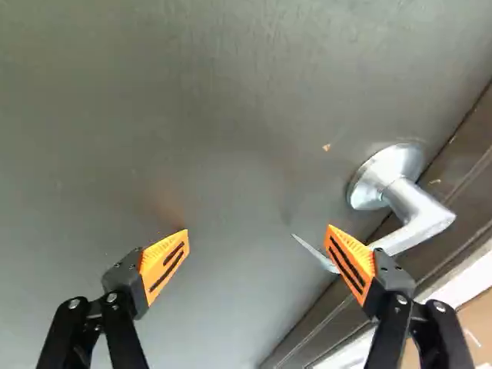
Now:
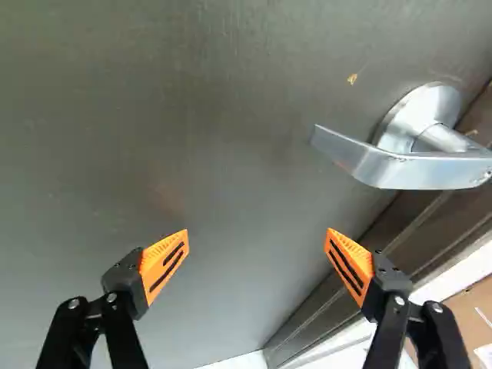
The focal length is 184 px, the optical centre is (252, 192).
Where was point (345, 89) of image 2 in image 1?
[321, 152]
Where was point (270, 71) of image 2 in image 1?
[258, 142]
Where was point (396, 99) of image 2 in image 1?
[366, 158]
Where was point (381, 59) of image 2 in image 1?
[351, 130]
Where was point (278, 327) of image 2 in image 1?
[268, 348]
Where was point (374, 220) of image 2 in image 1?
hidden
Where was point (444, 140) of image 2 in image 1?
[408, 194]
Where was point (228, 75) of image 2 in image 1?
[223, 146]
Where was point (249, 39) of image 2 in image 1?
[241, 122]
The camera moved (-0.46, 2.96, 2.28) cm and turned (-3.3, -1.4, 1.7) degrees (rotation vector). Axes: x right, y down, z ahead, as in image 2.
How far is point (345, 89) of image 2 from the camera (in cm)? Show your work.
In image 1: (321, 152)
Lens distortion: small
Corrected for the turn = (321, 152) rotated by (3.3, 1.4, -1.7) degrees = (326, 138)
Parallax in y = 138 - 89 = 49 px
Pixels from centre = 138 - 192 = -54 px
Depth = (focal length × move down - pixels from centre × move ahead) / parallax = (184 × 2.96 - (-54) × 2.28) / 49 = (544.64 - (-123.12)) / 49 = 667.76 / 49 = 13.6 cm
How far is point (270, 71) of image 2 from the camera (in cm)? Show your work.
In image 1: (258, 142)
Lens distortion: small
Corrected for the turn = (258, 142) rotated by (3.3, 1.4, -1.7) degrees = (261, 130)
Parallax in y = 130 - 71 = 59 px
Pixels from centre = 130 - 192 = -62 px
Depth = (focal length × move down - pixels from centre × move ahead) / parallax = (184 × 2.96 - (-62) × 2.28) / 59 = (544.64 - (-141.36)) / 59 = 686 / 59 = 11.6 cm
